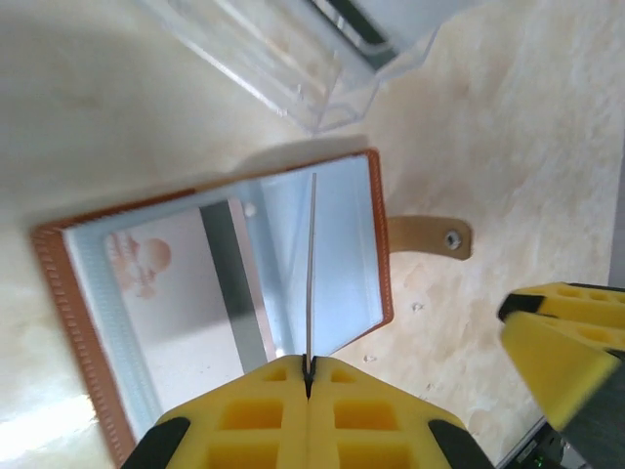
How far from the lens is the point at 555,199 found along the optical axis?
15.12 inches

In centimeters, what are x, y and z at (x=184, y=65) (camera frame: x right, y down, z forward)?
(-4.7, -6.7, 14.9)

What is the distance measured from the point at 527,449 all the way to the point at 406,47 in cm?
46.2

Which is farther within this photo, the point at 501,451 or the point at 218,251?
the point at 501,451

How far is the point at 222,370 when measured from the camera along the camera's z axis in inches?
6.52

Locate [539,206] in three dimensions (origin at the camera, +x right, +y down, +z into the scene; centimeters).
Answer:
(22.3, -3.0, 36.3)

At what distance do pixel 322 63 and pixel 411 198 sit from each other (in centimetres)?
10.2

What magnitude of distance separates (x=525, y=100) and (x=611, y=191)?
27.5 cm

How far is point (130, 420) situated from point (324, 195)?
0.12 meters

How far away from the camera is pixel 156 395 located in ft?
0.49

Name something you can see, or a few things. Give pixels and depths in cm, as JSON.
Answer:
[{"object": "pale orange-printed card", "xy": [161, 294], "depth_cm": 14.6}, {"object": "thin plastic card", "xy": [311, 274], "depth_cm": 18.4}]

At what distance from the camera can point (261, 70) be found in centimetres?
16.9

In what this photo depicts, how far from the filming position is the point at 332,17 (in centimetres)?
14.7

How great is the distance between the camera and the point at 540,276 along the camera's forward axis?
388mm

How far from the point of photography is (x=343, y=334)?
20.8 centimetres

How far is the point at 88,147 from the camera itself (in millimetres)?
133

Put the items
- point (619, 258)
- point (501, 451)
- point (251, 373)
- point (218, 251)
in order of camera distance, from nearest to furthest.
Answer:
1. point (251, 373)
2. point (218, 251)
3. point (501, 451)
4. point (619, 258)

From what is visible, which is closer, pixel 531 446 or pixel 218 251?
pixel 218 251
